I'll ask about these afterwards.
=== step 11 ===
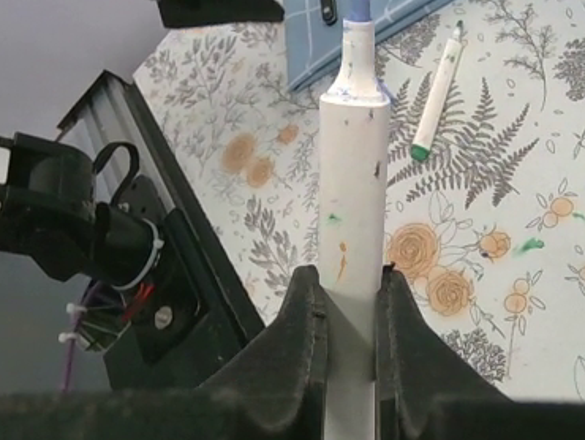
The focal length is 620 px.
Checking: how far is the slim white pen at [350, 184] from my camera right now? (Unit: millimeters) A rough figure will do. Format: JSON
{"result_mm": 115}
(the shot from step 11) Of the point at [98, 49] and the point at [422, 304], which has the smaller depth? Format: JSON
{"result": "point at [422, 304]"}
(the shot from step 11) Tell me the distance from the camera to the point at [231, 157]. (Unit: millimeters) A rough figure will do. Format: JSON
{"result_mm": 554}
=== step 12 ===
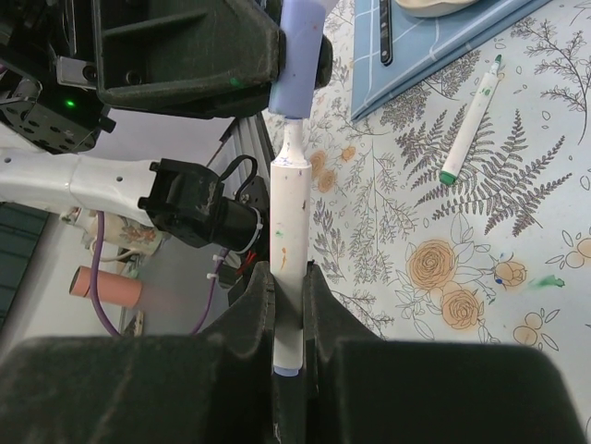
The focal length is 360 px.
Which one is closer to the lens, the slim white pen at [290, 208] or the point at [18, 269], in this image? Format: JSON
{"result": "slim white pen at [290, 208]"}
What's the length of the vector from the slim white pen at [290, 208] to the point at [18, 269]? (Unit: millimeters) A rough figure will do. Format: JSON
{"result_mm": 2591}
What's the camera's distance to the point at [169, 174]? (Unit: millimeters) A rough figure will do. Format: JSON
{"result_mm": 405}
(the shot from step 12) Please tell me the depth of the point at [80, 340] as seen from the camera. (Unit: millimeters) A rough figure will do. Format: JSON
{"result_mm": 35}
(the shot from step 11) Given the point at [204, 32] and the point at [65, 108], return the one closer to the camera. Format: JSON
{"result": "point at [204, 32]"}
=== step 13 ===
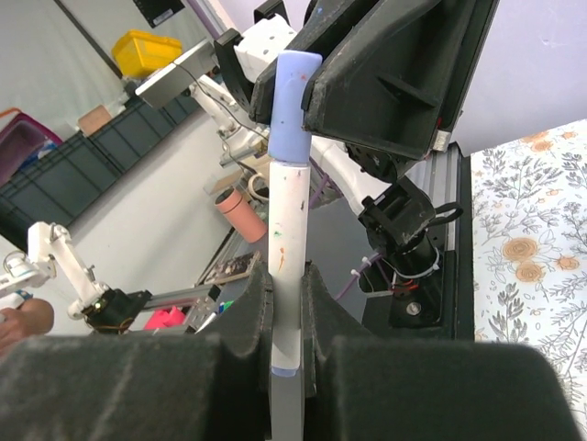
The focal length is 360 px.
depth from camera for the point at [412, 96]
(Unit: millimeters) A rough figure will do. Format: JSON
{"result_mm": 141}
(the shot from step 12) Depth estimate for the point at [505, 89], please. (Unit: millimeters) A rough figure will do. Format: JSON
{"result_mm": 278}
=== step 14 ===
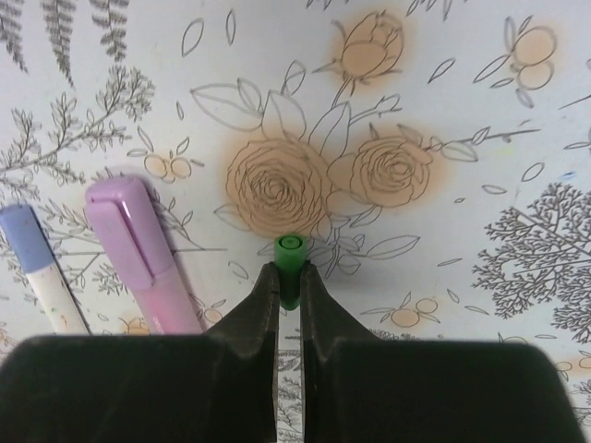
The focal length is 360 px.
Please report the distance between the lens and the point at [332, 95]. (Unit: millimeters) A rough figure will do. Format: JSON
{"result_mm": 115}
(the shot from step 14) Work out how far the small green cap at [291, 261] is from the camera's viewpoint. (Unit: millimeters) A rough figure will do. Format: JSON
{"result_mm": 136}
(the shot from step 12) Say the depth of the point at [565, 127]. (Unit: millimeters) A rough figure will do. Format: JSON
{"result_mm": 233}
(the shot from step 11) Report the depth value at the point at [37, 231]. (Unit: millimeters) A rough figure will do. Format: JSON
{"result_mm": 463}
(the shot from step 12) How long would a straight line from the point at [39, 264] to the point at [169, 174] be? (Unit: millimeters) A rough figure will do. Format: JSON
{"result_mm": 2396}
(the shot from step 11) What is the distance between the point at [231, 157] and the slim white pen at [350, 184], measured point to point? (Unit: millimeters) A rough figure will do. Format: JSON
{"result_mm": 447}
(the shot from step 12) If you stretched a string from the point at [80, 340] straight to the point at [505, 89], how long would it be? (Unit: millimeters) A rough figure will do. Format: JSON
{"result_mm": 326}
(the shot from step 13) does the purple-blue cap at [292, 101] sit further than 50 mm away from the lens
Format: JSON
{"result": true}
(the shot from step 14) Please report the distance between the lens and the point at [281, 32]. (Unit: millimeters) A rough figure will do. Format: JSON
{"result_mm": 108}
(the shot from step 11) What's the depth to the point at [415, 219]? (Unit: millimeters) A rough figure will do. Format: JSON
{"result_mm": 400}
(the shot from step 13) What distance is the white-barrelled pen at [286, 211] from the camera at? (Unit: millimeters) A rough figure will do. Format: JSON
{"result_mm": 114}
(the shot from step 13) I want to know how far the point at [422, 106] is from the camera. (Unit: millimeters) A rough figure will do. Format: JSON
{"result_mm": 148}
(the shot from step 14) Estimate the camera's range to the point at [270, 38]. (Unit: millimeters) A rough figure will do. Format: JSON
{"result_mm": 110}
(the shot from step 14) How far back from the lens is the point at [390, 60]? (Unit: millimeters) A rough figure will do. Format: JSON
{"result_mm": 107}
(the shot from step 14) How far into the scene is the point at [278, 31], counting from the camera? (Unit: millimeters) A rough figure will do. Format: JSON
{"result_mm": 108}
